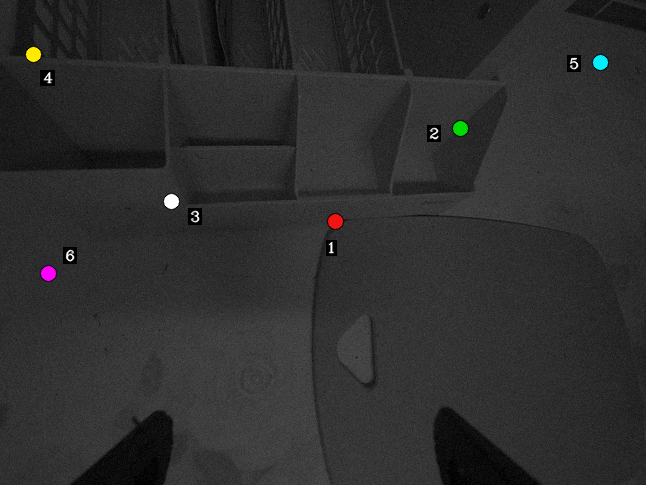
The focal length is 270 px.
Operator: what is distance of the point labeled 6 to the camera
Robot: Roughly 19.2 centimeters
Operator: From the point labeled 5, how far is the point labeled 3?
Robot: Roughly 60.4 centimeters
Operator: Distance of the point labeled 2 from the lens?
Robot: Roughly 26.5 centimeters
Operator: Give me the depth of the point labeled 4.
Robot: Roughly 15.2 centimeters
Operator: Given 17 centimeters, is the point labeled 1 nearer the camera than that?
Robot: No
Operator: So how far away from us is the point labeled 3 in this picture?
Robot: Roughly 17.4 centimeters
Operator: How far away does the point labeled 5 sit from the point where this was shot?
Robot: Roughly 43.2 centimeters
